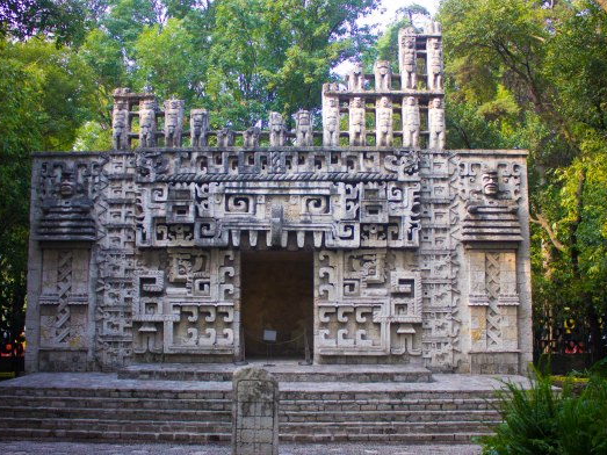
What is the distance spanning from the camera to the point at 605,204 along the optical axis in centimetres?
1336

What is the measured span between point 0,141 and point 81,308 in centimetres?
360

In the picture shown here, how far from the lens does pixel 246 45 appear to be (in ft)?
77.0

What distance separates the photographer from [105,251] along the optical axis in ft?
45.5

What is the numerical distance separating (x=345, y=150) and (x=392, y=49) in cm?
1368

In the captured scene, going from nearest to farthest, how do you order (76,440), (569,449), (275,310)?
(569,449) < (76,440) < (275,310)

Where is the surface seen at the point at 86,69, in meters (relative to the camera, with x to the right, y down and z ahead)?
(-6.74, -4.92, 22.71)

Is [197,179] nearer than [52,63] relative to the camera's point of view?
Yes

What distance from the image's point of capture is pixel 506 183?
46.5 feet

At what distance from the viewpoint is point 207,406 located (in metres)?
10.7

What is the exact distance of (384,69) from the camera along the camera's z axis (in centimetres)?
1438

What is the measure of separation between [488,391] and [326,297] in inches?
147

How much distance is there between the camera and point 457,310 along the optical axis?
45.0 feet

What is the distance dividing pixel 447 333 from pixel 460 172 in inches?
122

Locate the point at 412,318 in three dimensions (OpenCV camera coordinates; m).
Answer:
(2.01, 1.68, 13.57)

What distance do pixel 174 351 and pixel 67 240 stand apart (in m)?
2.88

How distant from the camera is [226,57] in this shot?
23152mm

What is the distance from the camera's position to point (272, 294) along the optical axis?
16.9 metres

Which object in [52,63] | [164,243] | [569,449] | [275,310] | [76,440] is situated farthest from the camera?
[52,63]

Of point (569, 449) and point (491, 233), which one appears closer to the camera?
point (569, 449)

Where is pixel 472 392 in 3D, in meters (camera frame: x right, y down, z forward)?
(2.53, 2.47, 11.02)

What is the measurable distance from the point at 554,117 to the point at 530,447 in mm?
15476

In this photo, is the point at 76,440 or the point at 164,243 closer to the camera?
the point at 76,440
